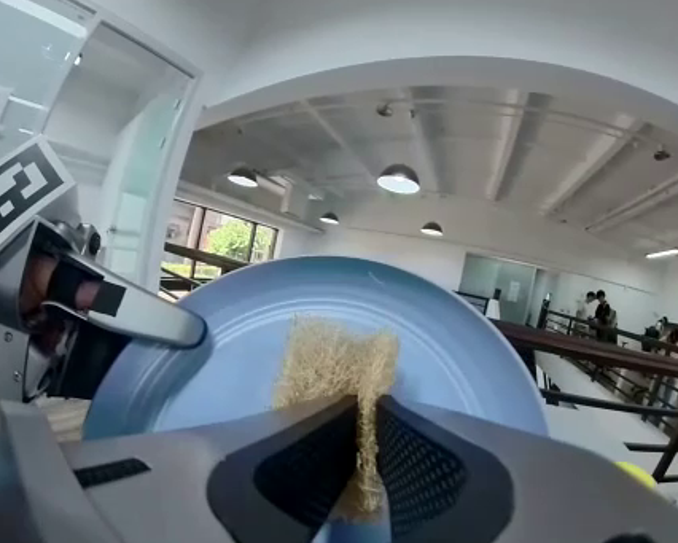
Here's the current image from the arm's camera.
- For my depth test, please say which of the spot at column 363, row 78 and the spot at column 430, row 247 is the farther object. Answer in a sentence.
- Looking at the spot at column 363, row 78 and the spot at column 430, row 247, the one further back is the spot at column 430, row 247.
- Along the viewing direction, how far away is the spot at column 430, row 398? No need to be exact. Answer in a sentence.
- Relative to the camera, the spot at column 430, row 398 sits at a depth of 12 cm.
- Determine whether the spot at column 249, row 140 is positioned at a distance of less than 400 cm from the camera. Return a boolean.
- false
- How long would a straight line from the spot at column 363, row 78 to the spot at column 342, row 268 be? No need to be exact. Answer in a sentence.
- Taking depth into account, the spot at column 363, row 78 and the spot at column 342, row 268 are 150 cm apart.
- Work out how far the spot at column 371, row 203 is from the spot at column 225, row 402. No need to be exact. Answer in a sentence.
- Taking depth into account, the spot at column 371, row 203 and the spot at column 225, row 402 are 709 cm apart.
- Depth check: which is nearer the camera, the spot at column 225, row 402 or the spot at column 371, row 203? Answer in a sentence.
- Weighing the spot at column 225, row 402 against the spot at column 371, row 203 for camera distance, the nearer is the spot at column 225, row 402.
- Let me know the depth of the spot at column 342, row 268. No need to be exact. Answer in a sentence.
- The depth of the spot at column 342, row 268 is 18 cm.
